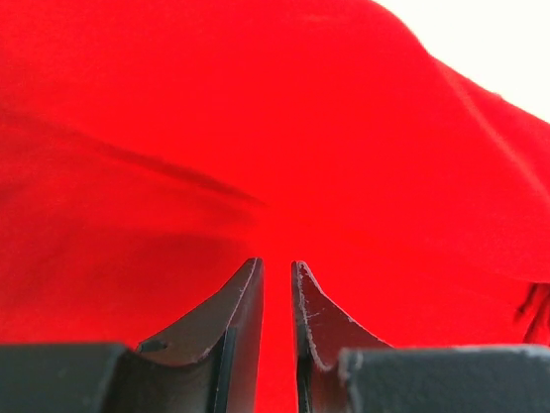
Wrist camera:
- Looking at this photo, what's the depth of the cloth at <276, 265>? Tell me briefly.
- I'd estimate 188 mm.
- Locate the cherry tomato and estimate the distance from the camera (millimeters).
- I don't see any cherry tomato in this image.
